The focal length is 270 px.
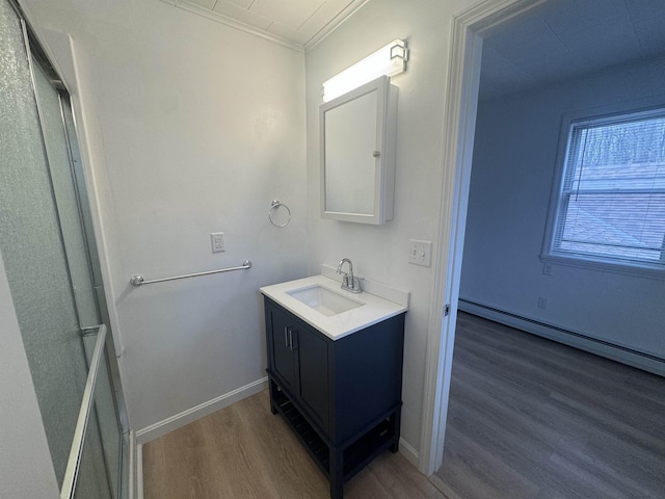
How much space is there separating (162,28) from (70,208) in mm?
1034

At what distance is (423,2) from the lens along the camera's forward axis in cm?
120

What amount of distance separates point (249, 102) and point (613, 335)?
350 centimetres

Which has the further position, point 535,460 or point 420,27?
point 535,460

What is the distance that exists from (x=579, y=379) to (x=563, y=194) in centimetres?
165

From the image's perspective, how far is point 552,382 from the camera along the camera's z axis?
2.17 metres

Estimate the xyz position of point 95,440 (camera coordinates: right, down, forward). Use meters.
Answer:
(-0.79, 0.63, 0.91)

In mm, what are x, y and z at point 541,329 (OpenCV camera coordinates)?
(2150, 816, 2820)

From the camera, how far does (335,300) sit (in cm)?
173

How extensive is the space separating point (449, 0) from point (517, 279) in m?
2.77

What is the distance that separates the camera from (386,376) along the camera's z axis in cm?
143

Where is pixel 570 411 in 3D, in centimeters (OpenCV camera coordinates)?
(162, 110, 187)

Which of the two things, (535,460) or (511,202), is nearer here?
(535,460)

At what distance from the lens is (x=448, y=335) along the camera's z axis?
1.33m

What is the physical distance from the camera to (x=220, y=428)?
174cm

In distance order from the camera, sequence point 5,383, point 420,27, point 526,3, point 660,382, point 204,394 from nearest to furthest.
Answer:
point 5,383, point 526,3, point 420,27, point 204,394, point 660,382

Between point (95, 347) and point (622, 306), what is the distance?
3.69 metres

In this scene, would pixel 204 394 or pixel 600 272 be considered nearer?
pixel 204 394

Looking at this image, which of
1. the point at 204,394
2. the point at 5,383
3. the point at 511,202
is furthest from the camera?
the point at 511,202

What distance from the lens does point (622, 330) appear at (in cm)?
237

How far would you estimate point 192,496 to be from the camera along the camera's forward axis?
4.42ft

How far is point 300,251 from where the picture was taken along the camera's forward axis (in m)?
2.11

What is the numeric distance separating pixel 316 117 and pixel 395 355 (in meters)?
1.57
